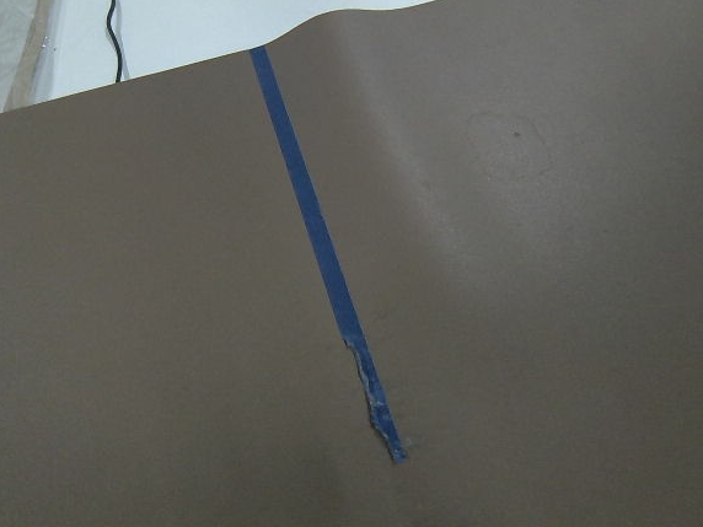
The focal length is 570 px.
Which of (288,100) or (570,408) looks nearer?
(570,408)

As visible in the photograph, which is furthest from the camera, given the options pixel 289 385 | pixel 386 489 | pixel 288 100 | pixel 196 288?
pixel 288 100

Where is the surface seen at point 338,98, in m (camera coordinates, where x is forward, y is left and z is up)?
(0.332, 0.008, 0.096)

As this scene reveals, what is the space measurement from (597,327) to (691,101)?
0.154m

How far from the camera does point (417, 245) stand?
11.31 inches

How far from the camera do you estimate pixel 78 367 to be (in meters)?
0.268

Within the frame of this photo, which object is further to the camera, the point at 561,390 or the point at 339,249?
the point at 339,249

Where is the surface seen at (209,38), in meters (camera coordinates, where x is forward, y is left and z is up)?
(0.507, 0.127, 0.201)

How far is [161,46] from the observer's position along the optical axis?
1.659ft

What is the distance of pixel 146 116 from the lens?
13.19 inches

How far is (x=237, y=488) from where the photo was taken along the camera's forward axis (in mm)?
241

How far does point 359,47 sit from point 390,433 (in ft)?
0.754

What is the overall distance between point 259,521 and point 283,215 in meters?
0.146

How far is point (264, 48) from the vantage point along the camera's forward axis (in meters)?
0.354

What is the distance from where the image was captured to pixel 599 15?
353 millimetres

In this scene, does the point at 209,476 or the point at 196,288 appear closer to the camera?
the point at 209,476

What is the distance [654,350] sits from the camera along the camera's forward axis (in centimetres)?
25.7

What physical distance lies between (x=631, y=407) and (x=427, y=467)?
0.092 m

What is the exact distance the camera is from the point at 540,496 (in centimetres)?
23.3

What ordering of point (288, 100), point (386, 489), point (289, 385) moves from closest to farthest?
1. point (386, 489)
2. point (289, 385)
3. point (288, 100)

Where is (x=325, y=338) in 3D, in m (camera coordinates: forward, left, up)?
(0.268, 0.012, -0.035)

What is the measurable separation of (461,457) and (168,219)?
7.37 inches

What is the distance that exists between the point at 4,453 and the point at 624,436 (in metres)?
0.269
